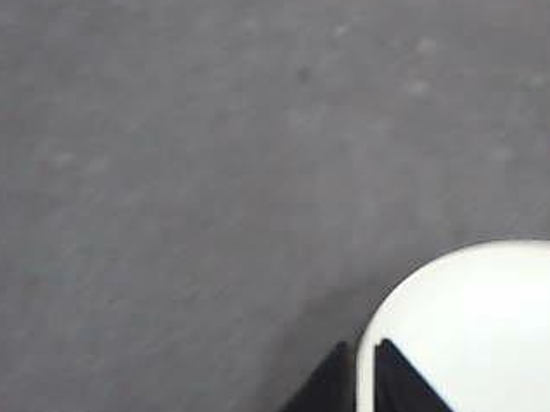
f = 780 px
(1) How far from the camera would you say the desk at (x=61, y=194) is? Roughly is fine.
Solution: About 0.35 metres.
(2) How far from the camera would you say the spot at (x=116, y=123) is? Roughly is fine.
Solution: About 0.40 metres.
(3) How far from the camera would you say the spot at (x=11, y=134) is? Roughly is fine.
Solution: About 0.38 metres.
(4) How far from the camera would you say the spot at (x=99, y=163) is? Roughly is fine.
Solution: About 0.37 metres.
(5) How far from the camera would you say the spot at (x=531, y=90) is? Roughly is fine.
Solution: About 0.53 metres.
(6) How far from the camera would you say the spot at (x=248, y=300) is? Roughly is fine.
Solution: About 0.32 metres.
